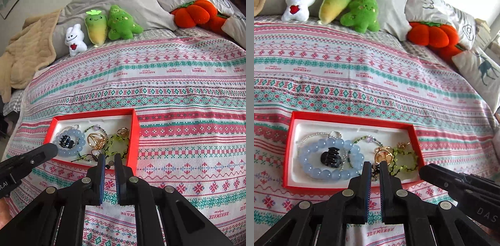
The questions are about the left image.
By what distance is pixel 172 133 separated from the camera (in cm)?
19.1

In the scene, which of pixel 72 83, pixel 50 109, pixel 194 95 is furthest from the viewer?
pixel 72 83

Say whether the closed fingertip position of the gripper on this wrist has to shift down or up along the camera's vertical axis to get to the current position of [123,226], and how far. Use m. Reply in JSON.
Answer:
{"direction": "down", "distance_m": 0.118}

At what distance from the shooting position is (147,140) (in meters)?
0.203

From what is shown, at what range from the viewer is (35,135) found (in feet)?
0.940

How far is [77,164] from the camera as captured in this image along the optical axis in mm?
152

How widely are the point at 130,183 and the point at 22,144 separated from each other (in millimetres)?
398

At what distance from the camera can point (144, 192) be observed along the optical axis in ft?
0.212

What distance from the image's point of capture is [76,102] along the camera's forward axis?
0.979ft

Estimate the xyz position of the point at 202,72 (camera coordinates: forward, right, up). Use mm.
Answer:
(231, 209, 132)

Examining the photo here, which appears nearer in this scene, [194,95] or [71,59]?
[194,95]

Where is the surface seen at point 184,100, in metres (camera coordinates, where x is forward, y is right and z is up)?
(0.213, 0.128, 0.046)

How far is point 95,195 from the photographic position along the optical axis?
65mm

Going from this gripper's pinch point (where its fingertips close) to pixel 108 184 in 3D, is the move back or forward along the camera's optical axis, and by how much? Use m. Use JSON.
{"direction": "forward", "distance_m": 0.045}

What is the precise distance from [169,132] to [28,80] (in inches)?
39.70

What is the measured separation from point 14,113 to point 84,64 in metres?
0.865

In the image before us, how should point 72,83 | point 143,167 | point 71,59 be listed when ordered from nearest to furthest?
point 143,167 → point 72,83 → point 71,59

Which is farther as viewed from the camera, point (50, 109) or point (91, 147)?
point (50, 109)

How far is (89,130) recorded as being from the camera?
8.06 inches

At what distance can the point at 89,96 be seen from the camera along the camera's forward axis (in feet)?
0.942

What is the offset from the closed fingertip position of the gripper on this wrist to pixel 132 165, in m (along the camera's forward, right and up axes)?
(0.029, 0.027, -0.018)

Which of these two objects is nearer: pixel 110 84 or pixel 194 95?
pixel 194 95

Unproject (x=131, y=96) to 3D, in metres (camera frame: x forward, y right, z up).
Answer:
(0.249, 0.019, 0.057)

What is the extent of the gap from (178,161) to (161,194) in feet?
0.375

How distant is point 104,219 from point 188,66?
0.385 metres

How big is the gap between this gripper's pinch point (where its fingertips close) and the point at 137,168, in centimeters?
7.4

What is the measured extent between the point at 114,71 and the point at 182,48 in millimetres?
227
